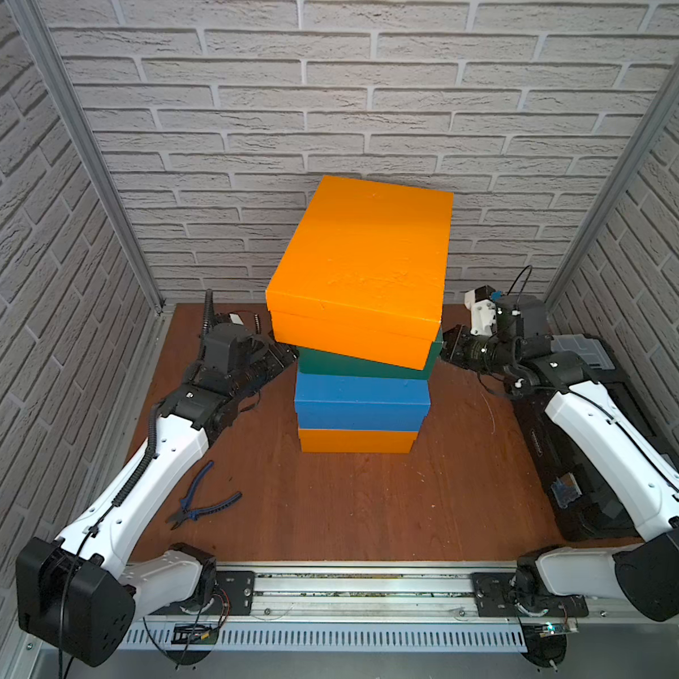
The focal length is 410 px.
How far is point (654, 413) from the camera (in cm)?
84.7
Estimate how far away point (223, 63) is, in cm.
78.5
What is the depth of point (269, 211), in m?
1.043
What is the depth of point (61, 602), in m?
0.420
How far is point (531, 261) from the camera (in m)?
1.166
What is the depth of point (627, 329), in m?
0.934
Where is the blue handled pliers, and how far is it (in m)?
(176, 520), 0.831 m
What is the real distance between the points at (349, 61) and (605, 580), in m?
0.933
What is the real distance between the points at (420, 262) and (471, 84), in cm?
44.8
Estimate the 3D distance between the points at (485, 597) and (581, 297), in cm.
79.9
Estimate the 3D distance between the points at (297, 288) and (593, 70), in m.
0.740
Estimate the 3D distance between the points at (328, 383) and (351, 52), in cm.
62.4
